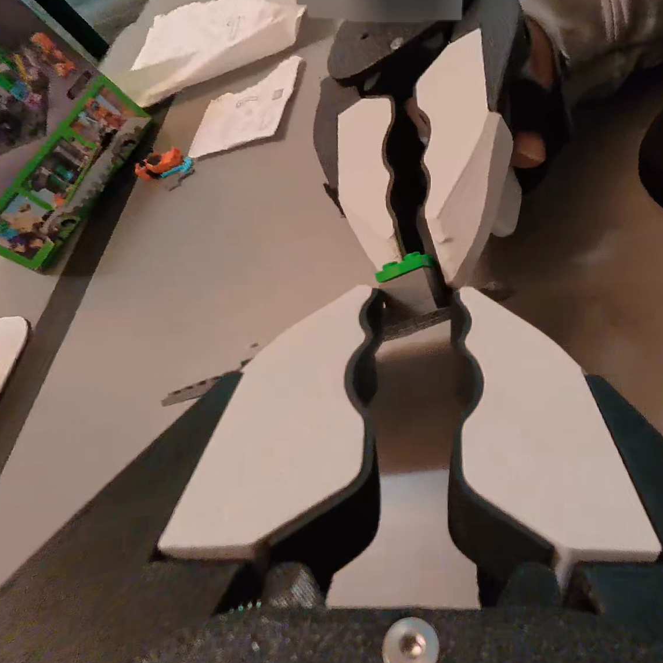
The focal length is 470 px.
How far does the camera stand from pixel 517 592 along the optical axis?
0.054 meters

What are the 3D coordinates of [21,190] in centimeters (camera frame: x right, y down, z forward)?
(-26.1, -12.6, 47.5)

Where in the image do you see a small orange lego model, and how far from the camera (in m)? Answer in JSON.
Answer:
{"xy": [159, 165], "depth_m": 0.466}

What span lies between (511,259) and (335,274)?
115 mm

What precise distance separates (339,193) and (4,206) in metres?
0.407

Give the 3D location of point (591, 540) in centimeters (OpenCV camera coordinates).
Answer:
(3.6, 2.8, 5.8)

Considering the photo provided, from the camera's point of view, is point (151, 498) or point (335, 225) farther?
point (335, 225)

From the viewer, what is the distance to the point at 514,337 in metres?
0.099

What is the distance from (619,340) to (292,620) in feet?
0.671

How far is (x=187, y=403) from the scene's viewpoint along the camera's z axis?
0.331 metres

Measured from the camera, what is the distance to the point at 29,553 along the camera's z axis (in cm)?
34.5

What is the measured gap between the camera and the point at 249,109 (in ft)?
1.449

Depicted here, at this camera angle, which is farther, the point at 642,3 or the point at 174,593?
the point at 642,3

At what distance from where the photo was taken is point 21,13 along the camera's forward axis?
0.445 metres

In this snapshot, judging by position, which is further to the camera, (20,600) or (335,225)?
(335,225)

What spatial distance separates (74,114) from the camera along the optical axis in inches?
19.09

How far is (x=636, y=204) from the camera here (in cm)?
22.0

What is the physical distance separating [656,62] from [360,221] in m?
0.224
